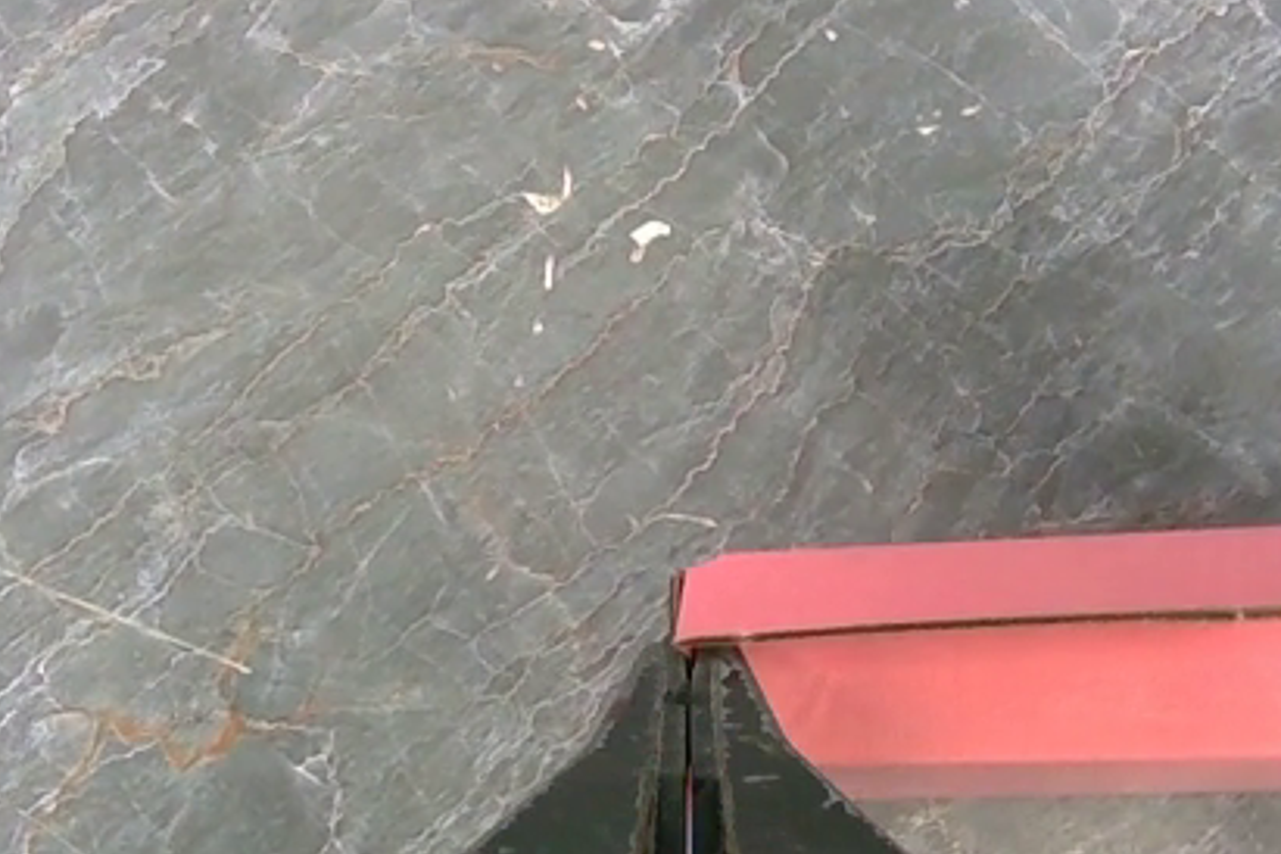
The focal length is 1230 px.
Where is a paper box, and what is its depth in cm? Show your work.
Location: (1223, 659)
Edge pixels: (1179, 533), (1190, 788)
Span in the image = √((1190 - 1179)² + (788 - 533)²) = 255 px
True span ≈ 3.1 cm
Depth = focal length × true span / span in the image = 1230 × 3.1 / 255 = 15.0 cm
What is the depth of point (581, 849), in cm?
8.7
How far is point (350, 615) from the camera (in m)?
0.242
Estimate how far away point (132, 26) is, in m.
0.292
